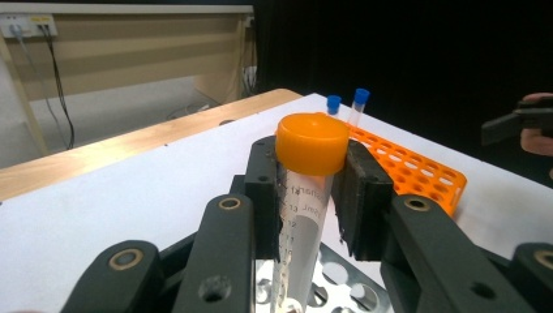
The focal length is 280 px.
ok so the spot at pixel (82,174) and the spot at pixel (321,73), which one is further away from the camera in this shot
the spot at pixel (321,73)
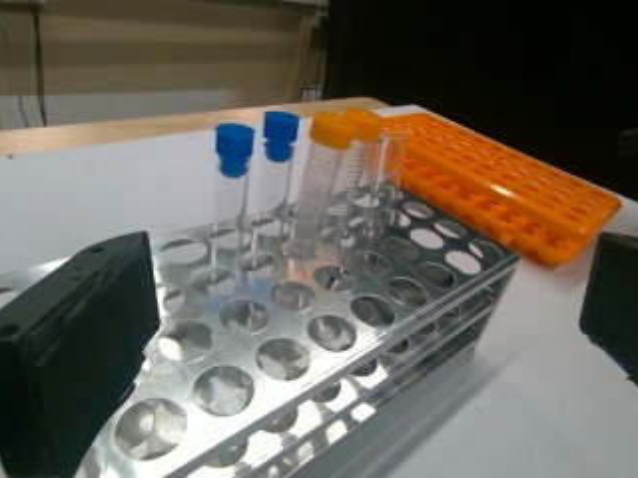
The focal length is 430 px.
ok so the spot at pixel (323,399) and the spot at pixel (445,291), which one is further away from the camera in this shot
the spot at pixel (445,291)
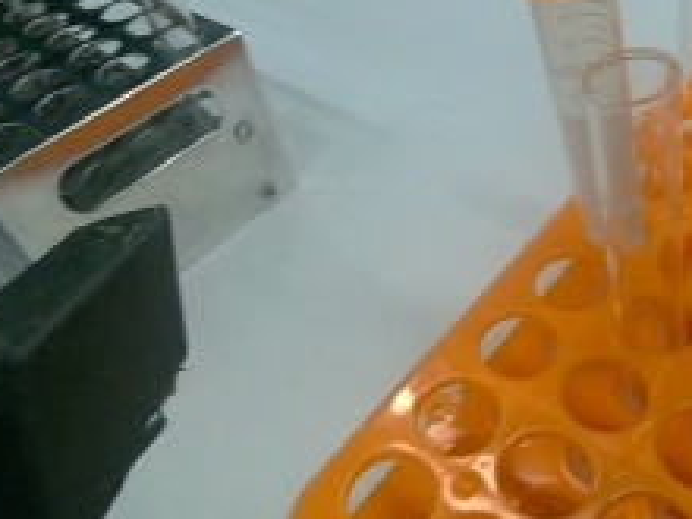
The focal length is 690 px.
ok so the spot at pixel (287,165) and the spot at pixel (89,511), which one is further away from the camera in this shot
the spot at pixel (287,165)
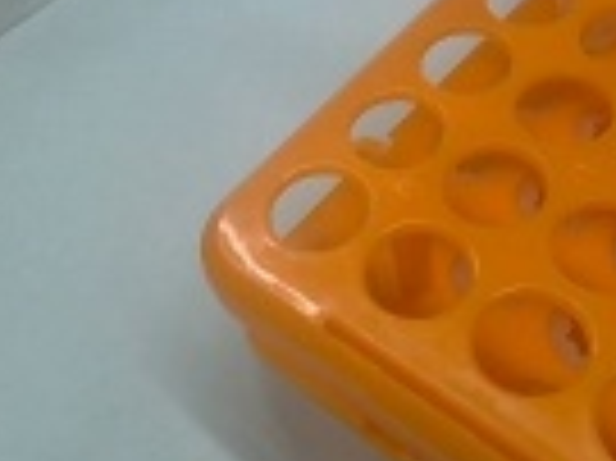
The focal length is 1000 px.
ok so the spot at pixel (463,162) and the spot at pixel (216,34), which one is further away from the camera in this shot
the spot at pixel (216,34)
